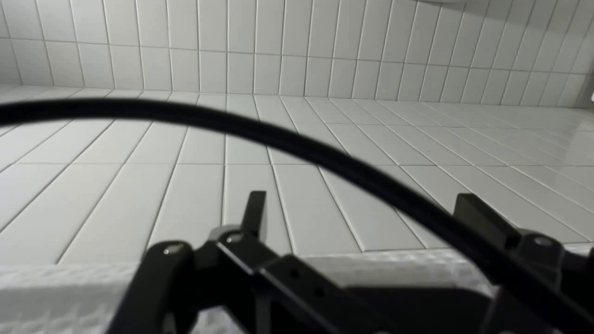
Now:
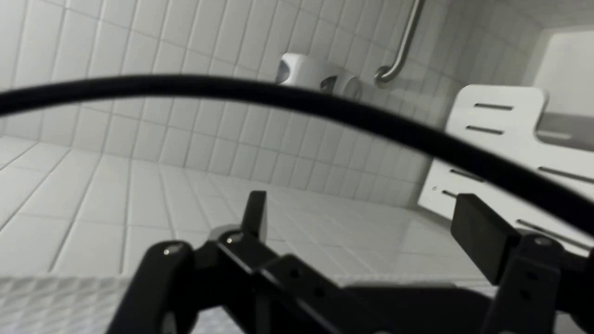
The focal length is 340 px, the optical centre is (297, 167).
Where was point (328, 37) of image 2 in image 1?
out of view
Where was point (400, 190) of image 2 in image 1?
[564, 87]
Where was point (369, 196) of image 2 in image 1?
[520, 100]
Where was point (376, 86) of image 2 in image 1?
out of view
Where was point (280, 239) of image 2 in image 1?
[428, 164]
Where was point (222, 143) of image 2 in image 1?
[341, 63]
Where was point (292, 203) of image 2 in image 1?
[428, 120]
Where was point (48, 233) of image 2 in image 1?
[208, 179]
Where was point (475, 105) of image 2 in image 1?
out of view
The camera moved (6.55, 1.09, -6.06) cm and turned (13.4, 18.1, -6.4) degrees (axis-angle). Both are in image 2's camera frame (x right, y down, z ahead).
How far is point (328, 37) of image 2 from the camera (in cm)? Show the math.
Match in image 1: out of view, so can't triangulate
Estimated depth ≈ 118.1 cm
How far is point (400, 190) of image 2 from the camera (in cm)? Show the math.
Match in image 1: (564, 87)
Lens distortion: small
Without the rotation = (564, 87) rotated by (-13.4, -18.1, 6.4) degrees = (420, 194)
Parallax in x = 420 − 400 = 20 px
Pixels from centre = 420 − 297 = 123 px
Depth = (focal length × move right − pixels from centre × move ahead) / parallax = (340 × 6.55 − 123 × (-6.06)) / 20 = (2227 − (-745.38)) / 20 = 2972.38 / 20 = 148.6 cm
